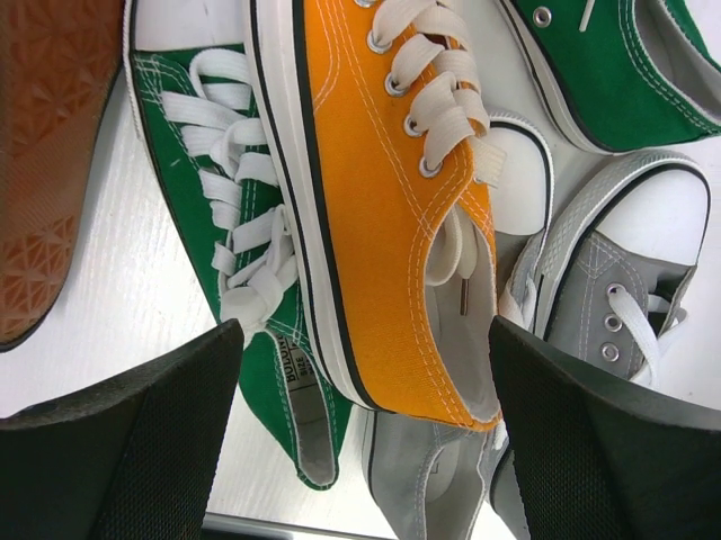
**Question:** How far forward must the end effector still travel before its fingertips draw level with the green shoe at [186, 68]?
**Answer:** Approximately 9.7 centimetres.

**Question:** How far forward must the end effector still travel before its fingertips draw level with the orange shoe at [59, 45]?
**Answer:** Approximately 8.2 centimetres.

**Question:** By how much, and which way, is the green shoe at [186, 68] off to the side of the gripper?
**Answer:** Approximately 7.2 centimetres left.

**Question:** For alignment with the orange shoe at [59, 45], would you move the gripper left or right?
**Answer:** I'm going with left.

